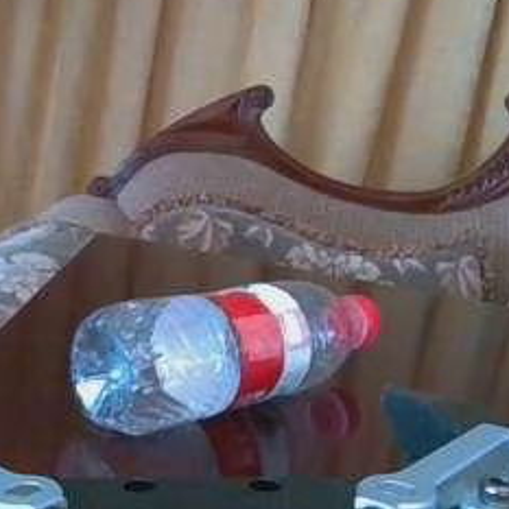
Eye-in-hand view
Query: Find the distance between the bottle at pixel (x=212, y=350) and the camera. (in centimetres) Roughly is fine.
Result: 42 cm, roughly.
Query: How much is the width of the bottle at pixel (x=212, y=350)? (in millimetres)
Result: 60 mm, roughly.
